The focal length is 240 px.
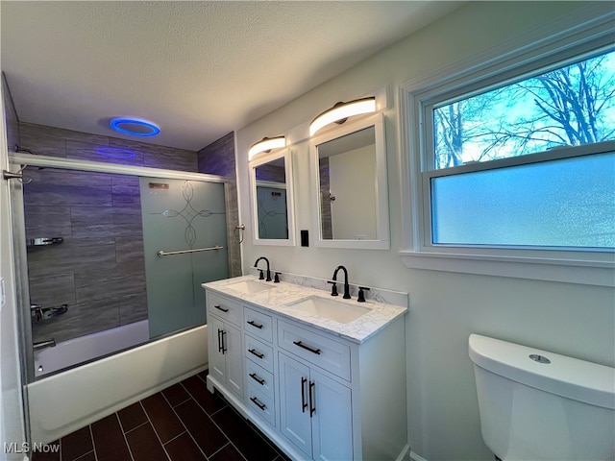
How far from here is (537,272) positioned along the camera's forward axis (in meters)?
0.98

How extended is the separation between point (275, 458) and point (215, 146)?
2.82 m

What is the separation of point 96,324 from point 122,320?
0.21 m

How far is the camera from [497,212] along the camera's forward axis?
1.12 meters

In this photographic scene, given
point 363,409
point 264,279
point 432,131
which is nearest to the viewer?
point 363,409

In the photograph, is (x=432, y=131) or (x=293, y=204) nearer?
(x=432, y=131)

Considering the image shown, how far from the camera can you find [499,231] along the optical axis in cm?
112

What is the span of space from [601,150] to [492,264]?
55 centimetres

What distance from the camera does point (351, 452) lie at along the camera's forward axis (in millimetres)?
1069

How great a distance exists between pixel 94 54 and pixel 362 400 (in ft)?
7.28

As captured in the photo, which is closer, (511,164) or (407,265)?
(511,164)

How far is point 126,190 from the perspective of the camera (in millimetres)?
2586

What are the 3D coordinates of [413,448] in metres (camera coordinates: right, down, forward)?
(0.59, 1.22, 1.35)

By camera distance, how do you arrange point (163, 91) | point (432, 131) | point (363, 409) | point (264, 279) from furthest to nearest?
point (264, 279), point (163, 91), point (432, 131), point (363, 409)

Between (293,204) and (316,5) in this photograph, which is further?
(293,204)

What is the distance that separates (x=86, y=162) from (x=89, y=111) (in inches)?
19.1

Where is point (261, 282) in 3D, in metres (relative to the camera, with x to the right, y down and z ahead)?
(-0.40, 0.46, 2.11)

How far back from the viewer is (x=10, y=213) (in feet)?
4.58

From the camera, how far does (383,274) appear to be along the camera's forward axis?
144 cm

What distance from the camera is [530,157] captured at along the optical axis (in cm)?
102

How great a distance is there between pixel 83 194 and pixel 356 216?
2626 millimetres

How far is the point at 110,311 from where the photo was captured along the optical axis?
2.46 metres

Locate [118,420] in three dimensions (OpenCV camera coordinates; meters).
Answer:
(-1.34, 1.35, 1.71)
